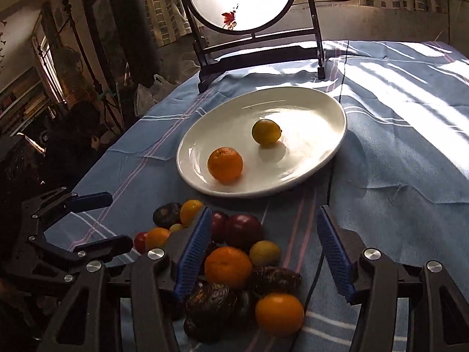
**Question:** Is the breadth of the small orange @ column 224, row 162 smaller than 0.023 m?
**Answer:** No.

**Question:** So how far away from us is the red fruit @ column 244, row 230 in this picture?
**Answer:** 0.200 m.

**Question:** hey which is further back, the small orange @ column 224, row 162 or the white plate @ column 311, row 120
**Answer:** The white plate.

